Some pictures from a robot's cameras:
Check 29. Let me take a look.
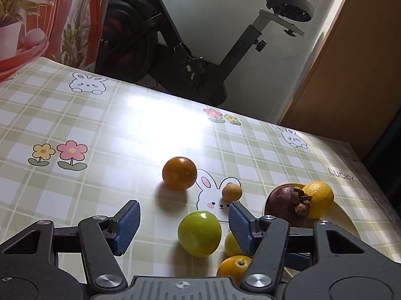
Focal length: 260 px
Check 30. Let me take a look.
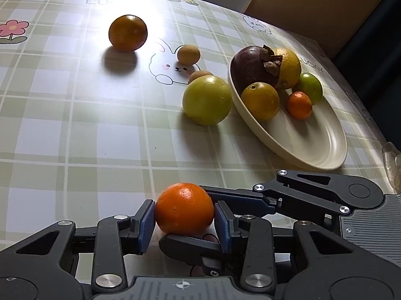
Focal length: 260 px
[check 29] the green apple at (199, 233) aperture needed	1.8 inches
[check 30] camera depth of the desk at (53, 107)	7.6 inches
